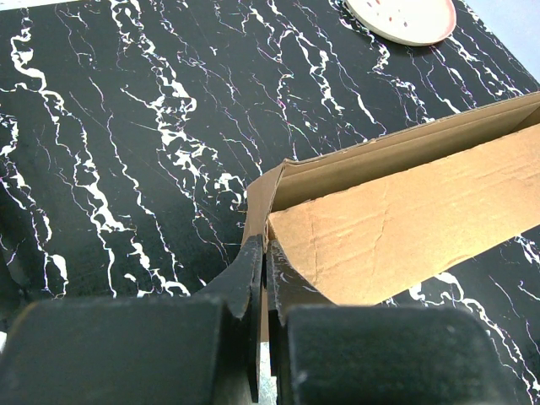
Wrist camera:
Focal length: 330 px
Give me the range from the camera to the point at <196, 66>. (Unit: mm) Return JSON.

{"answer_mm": 426}

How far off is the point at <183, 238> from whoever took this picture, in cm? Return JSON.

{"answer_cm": 33.6}

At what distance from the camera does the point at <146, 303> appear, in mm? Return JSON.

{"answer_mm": 37}

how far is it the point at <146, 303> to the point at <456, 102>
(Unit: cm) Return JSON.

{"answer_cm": 57.5}

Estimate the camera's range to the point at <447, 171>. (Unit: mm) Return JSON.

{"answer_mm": 198}

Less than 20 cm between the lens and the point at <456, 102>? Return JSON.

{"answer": false}

